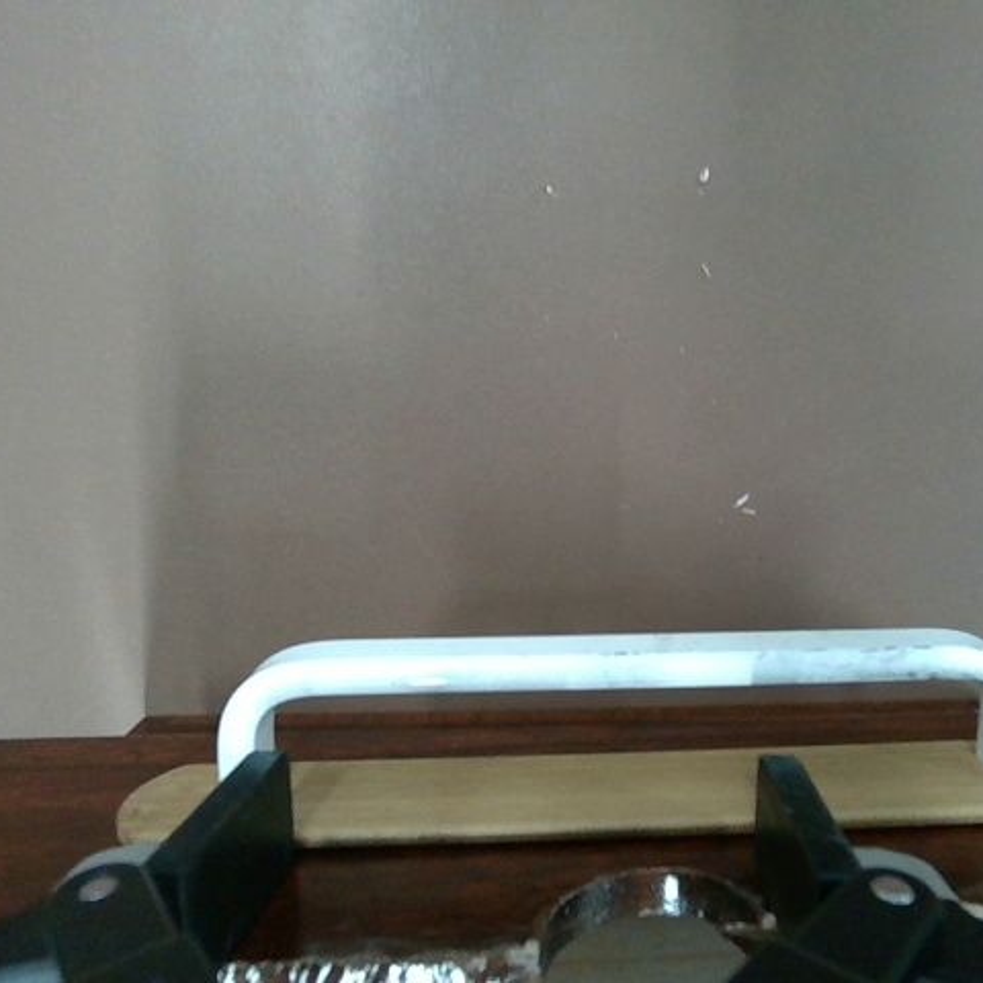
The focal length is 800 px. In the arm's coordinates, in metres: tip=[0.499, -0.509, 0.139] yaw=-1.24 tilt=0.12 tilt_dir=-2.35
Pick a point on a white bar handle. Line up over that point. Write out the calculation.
White bar handle: pixel (627, 666)
Where the gripper would land: (522, 791)
Gap right in the image ≈ 0.023 m
Gap up in the image ≈ 0.026 m
Image right, in the arm's axes = (cos(yaw), sin(yaw)) = (cos(-1.24), sin(-1.24)) = (0.325, -0.946)
Image up, in the arm's axes = (-sin(yaw), cos(yaw)) = (0.946, 0.325)
Move = gap right * image right + gap up * image up = 0.023 * (0.325, -0.946) + 0.026 * (0.946, 0.325) = (0.032, -0.013) m
Goal = tip + move = (0.499, -0.509) + (0.032, -0.013) = (0.531, -0.522) m
Distance to move = sqrt(0.032^2 + (-0.013)^2) = 0.035 m
Lined up before moving (within 0.02 m)? 0.035 >= 0.02, so no
